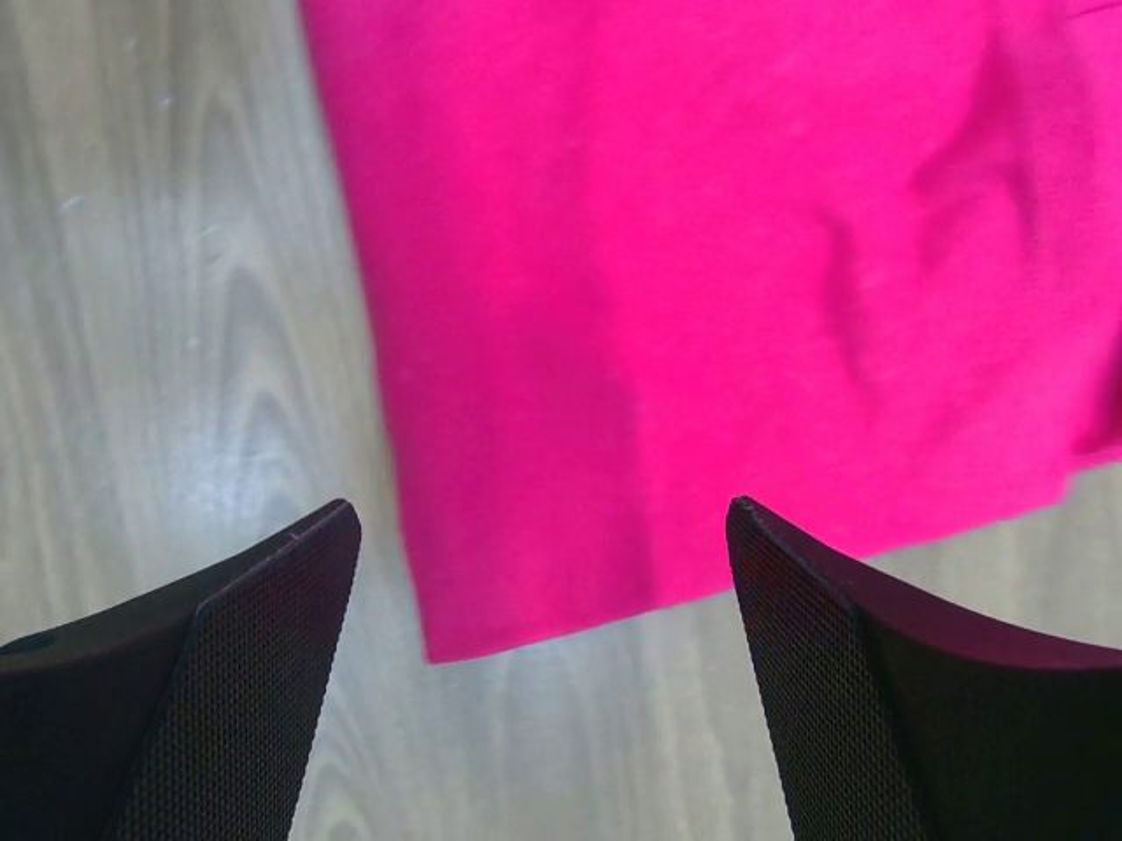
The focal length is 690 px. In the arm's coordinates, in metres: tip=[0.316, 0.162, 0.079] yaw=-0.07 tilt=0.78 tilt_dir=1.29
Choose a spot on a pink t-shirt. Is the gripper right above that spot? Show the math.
Pink t-shirt: pixel (695, 254)
Spot straight below the gripper: (506, 471)
Gap right in the picture ~ 0.058 m
Gap up in the picture ~ 0.063 m
Picture right, in the arm's axes = (cos(yaw), sin(yaw)) = (cos(-0.07), sin(-0.07)) = (0.998, -0.070)
Picture up, in the arm's axes = (-sin(yaw), cos(yaw)) = (0.070, 0.998)
Move = gap right * picture right + gap up * picture up = 0.058 * (0.998, -0.070) + 0.063 * (0.070, 0.998) = (0.062, 0.059) m
New position = tip + move = (0.316, 0.162) + (0.062, 0.059) = (0.378, 0.221) m
Distance to move = sqrt(0.062**2 + 0.059**2) = 0.086 m
Lined up (within 0.02 m)? 0.086 >= 0.02, so no
